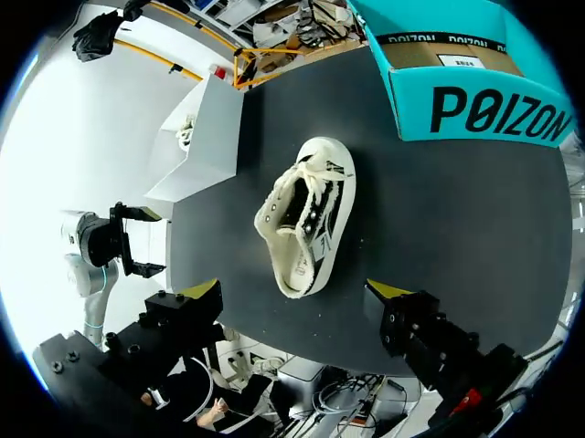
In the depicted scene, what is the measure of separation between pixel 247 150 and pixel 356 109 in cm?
27.4

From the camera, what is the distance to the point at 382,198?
0.882ft

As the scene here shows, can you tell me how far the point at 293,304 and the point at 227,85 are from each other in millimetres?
589

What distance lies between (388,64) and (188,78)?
6.294 ft

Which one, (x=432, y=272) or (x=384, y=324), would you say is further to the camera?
(x=432, y=272)

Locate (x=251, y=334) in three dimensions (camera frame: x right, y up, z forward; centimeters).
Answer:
(-9.7, -27.0, 37.9)

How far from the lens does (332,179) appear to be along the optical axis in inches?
9.92

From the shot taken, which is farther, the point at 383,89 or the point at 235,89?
the point at 235,89

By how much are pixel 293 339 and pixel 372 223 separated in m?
0.262

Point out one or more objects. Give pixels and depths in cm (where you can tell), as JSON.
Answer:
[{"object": "shoebox", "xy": [466, 82]}, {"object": "sneaker", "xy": [308, 214], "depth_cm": 23.3}]

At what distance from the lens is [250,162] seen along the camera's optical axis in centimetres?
43.5

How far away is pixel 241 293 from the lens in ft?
1.324

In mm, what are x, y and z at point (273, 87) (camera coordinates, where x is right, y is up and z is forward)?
(-55, 353, 436)

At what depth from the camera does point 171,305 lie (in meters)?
0.061

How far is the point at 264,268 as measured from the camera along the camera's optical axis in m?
0.374

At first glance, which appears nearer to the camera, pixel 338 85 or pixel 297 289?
pixel 297 289

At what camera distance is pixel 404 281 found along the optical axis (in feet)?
0.775

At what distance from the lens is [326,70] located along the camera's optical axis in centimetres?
34.8
